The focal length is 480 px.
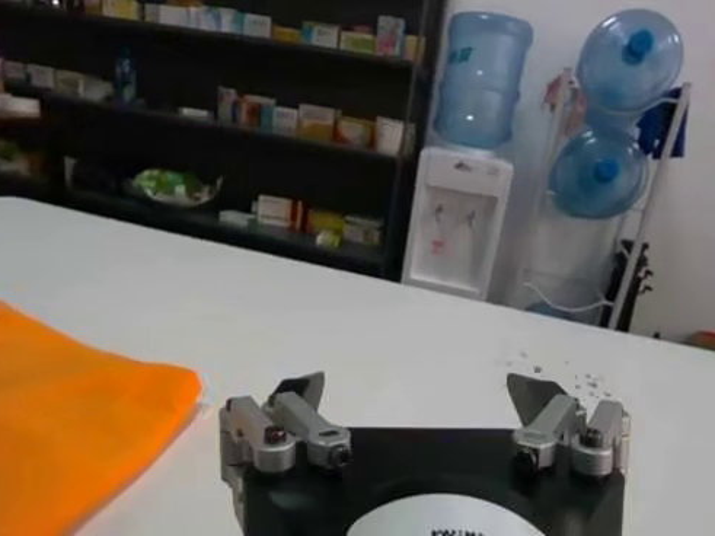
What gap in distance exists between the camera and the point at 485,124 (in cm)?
151.3

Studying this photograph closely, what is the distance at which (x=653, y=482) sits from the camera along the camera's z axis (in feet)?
1.148

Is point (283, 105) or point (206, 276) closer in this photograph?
point (206, 276)

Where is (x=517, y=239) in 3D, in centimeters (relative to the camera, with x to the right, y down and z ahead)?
(64.7, -11.5, 187.3)

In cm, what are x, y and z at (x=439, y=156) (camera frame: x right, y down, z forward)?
(26.1, -35.3, 149.5)

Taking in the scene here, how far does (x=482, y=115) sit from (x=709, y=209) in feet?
3.104

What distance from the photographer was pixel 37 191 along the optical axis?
244.8 centimetres

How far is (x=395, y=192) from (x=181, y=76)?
114.9 centimetres

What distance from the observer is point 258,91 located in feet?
6.579

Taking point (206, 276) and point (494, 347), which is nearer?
point (494, 347)

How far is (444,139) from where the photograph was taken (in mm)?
1594

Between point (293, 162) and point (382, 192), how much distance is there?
15.82 inches

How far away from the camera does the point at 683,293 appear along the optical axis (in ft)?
5.798

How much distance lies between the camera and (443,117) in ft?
5.161

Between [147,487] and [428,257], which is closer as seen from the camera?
[147,487]

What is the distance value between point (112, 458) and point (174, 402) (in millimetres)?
60

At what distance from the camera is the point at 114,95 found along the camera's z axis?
2.021m

